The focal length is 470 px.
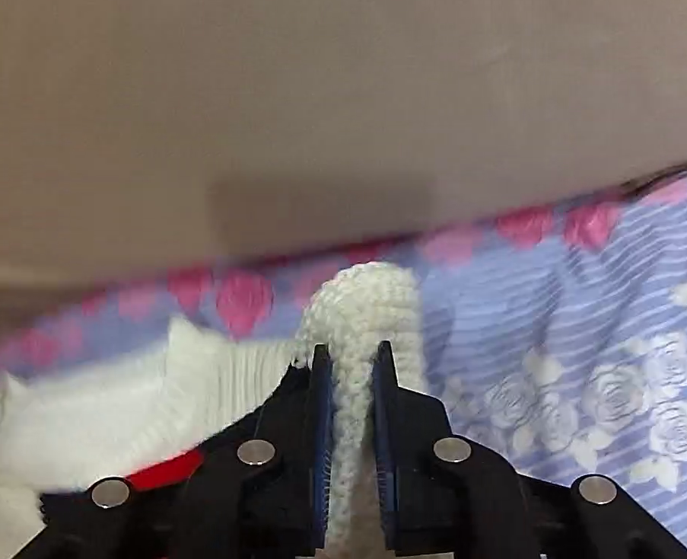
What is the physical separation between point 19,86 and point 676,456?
33.7 centimetres

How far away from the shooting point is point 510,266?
0.214 m

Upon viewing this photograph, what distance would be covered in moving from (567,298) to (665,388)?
6.2 centimetres

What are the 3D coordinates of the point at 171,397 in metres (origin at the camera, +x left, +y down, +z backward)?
(0.100, 0.070, -0.257)

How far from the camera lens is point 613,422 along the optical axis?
165 millimetres

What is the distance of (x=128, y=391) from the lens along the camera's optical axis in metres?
0.269

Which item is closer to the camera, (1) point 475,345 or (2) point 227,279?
(1) point 475,345

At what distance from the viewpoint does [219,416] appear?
9.45 inches

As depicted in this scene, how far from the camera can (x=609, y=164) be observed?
0.216 meters

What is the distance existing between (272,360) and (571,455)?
154 millimetres

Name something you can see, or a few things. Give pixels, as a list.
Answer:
- cream knit cuff (361, 311)

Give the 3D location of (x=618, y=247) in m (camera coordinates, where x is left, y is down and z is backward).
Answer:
(-0.126, -0.013, -0.190)

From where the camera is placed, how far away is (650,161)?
0.206 metres

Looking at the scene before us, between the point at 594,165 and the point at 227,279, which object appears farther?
the point at 227,279

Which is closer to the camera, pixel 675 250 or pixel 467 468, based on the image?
pixel 467 468

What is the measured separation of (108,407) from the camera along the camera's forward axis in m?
0.268

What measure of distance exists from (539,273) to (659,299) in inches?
2.32

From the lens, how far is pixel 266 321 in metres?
0.266
